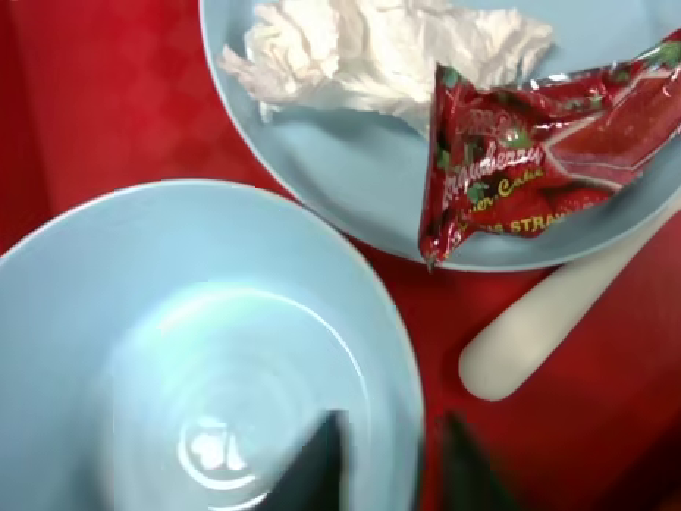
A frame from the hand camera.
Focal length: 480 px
The horizontal direction the pale blue-green bowl near (147, 366) must move in the image to reach the crumpled white tissue near (366, 53) is right.
The crumpled white tissue near (366, 53) is the target; the vertical direction the pale blue-green bowl near (147, 366) needs to travel in the image is up.
